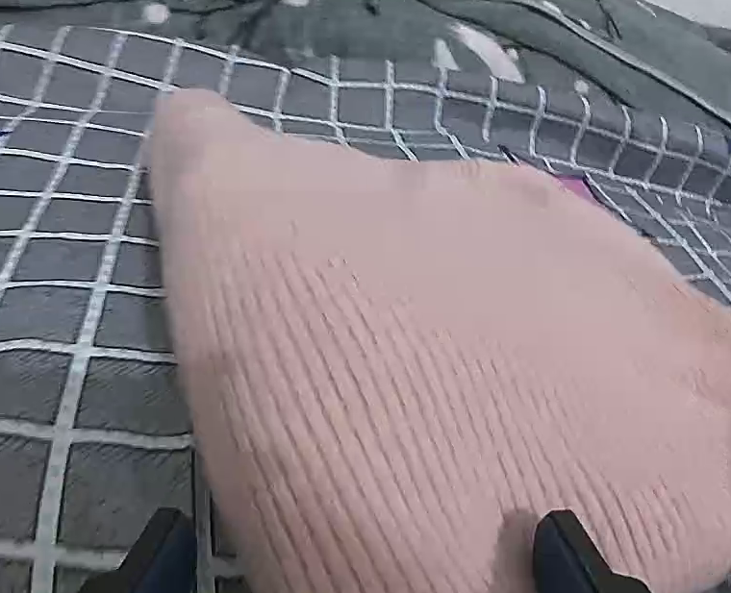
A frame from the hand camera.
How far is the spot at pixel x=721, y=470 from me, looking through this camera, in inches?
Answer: 5.1
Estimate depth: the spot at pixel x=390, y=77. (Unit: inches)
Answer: 17.5
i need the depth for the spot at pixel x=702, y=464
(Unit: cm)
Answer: 13.1
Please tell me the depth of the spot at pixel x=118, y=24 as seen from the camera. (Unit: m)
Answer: 0.389
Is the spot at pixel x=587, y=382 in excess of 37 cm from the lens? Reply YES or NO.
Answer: NO
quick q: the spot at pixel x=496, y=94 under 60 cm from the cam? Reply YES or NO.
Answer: YES
